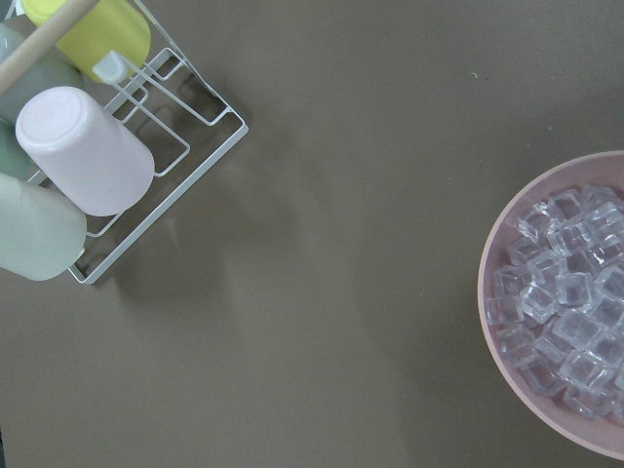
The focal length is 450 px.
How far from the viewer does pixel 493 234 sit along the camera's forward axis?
309 millimetres

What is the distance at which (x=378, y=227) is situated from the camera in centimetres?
42.0

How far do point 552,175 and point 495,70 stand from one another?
16.4cm

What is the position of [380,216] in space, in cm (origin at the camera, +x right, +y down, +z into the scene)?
(6.3, -1.8, 42.2)

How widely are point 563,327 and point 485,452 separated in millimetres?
127

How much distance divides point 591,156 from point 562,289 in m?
0.10

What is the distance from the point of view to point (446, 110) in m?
0.43

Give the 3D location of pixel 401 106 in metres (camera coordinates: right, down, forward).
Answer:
(0.086, -0.126, 0.439)

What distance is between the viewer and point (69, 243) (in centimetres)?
36.1

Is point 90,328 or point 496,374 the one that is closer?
point 496,374

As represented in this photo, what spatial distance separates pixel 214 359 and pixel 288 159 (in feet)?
0.67

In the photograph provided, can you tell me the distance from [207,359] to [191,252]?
0.341 ft

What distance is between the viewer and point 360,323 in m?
0.41

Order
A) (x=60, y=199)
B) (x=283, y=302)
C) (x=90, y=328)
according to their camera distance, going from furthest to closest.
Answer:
1. (x=90, y=328)
2. (x=283, y=302)
3. (x=60, y=199)

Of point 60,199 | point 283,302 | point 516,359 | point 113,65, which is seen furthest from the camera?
point 283,302

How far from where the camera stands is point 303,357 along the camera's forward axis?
0.41 metres

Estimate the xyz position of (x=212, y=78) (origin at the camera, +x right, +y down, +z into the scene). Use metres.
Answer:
(-0.106, -0.167, 0.479)

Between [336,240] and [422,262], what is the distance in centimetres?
8.1

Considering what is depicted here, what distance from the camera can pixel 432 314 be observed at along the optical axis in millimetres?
398

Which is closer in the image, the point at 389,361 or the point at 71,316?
the point at 389,361

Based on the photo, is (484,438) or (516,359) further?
(484,438)

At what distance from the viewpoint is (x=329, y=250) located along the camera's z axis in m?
0.42

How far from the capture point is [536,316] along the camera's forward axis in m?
0.34
